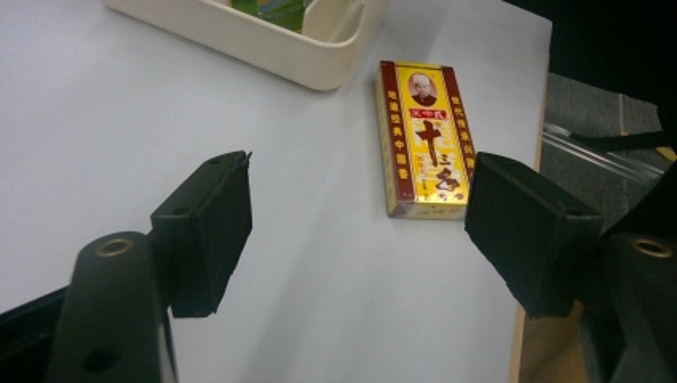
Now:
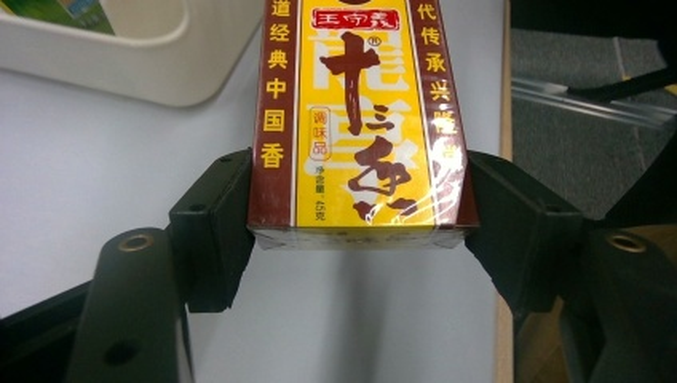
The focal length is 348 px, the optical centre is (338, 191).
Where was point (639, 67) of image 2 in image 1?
[637, 126]
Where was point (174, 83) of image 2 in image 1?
[323, 74]
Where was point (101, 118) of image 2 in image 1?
[254, 88]
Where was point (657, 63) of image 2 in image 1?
[653, 125]
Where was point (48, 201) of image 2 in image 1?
[223, 140]
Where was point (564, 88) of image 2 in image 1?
[567, 132]
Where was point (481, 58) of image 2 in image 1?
[528, 95]
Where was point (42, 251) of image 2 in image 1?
hidden
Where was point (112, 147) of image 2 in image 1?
[264, 110]
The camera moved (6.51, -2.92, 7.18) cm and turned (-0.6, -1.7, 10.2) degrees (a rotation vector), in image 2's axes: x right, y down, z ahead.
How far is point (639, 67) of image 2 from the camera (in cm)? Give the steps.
Same point in image 1: (637, 126)
Lens distortion: small
Corrected for the turn = (637, 126) rotated by (0.6, 1.7, -10.2) degrees = (639, 66)
Disparity in y = 66 - 67 = -1 px, too small to triangulate
Estimated depth ~ 126.5 cm
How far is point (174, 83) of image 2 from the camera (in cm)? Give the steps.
Same point in image 1: (323, 74)
Lens distortion: small
Corrected for the turn = (323, 74) rotated by (0.6, 1.7, -10.2) degrees = (312, 74)
Disparity in x = 312 - 174 = 138 px
Pixels from centre = 312 - 338 = -26 px
Depth = (focal length * move right - pixels from centre * move ahead) / disparity = (348 * 6.51 - (-26) * 7.18) / 138 = (2265.48 - (-186.68)) / 138 = 2452.16 / 138 = 17.8 cm
